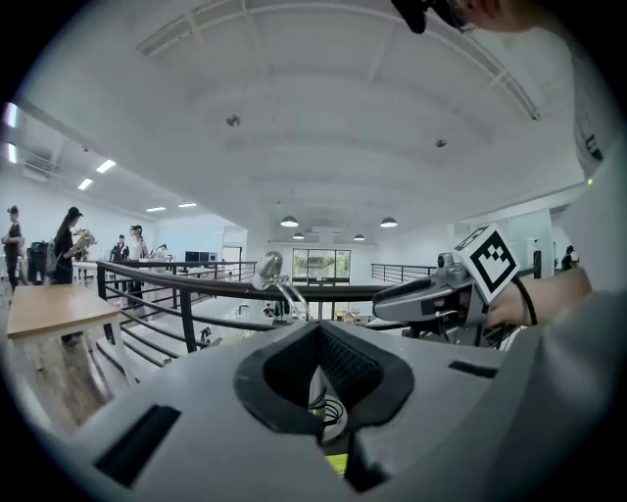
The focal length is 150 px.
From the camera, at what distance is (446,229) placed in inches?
144.72

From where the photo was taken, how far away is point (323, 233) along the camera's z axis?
6.971 m

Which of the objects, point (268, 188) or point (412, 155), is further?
point (268, 188)

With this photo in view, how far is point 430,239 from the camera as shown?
14.237ft

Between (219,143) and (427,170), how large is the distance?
17.381ft

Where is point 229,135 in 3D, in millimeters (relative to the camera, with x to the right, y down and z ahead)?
(-1838, -2490, 2491)

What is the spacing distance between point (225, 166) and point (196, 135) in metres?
1.174

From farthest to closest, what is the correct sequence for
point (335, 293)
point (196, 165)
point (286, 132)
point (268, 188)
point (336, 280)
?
point (336, 280)
point (268, 188)
point (286, 132)
point (196, 165)
point (335, 293)

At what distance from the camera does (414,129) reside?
2116 millimetres

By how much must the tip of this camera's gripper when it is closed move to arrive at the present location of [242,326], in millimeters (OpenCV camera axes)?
(-400, 363, 602)

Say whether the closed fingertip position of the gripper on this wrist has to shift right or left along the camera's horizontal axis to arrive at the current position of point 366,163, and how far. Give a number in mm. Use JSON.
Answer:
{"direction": "right", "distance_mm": 1373}

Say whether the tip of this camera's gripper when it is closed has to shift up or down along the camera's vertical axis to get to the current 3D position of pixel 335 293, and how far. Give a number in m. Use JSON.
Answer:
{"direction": "down", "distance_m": 0.168}

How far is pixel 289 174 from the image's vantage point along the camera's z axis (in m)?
4.106

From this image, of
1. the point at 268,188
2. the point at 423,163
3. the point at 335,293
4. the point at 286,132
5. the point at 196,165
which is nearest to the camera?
the point at 335,293

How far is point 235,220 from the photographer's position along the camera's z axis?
4.196 metres

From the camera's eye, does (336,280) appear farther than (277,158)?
Yes

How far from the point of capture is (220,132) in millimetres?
2364

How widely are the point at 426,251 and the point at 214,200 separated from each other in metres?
6.595

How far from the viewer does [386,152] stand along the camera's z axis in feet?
9.650

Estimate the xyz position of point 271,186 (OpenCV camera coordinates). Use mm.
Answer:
(-1453, -2174, 4761)

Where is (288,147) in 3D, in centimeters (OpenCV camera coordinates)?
(-60.2, -240.9, 305.0)

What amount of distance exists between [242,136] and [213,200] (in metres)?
1.600

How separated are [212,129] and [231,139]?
19.99 inches

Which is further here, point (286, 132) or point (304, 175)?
point (304, 175)

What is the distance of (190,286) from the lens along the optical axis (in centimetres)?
69.6

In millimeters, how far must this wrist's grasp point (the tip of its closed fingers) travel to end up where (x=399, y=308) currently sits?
129

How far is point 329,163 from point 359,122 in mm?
1431
